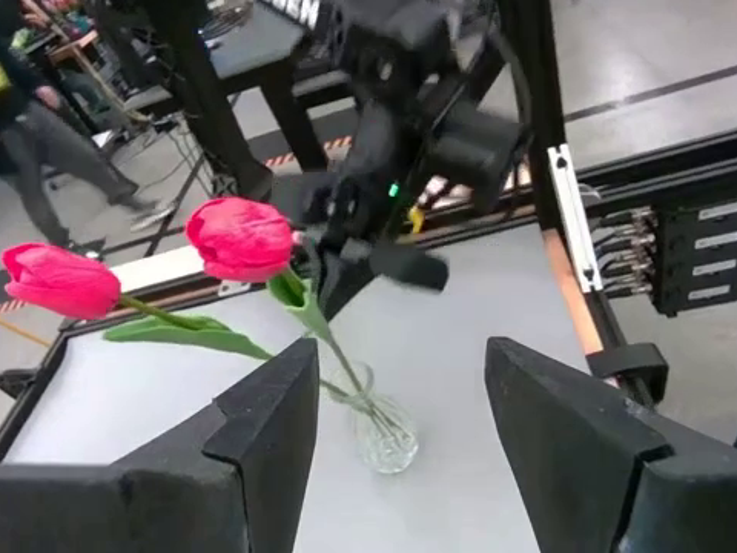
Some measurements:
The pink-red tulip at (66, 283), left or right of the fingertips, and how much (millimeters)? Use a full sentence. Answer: The off-center distance of the pink-red tulip at (66, 283) from the gripper centerline is 104mm to the left.
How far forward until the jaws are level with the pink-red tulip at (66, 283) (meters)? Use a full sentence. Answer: The axial distance from the jaws to the pink-red tulip at (66, 283) is 0.054m.
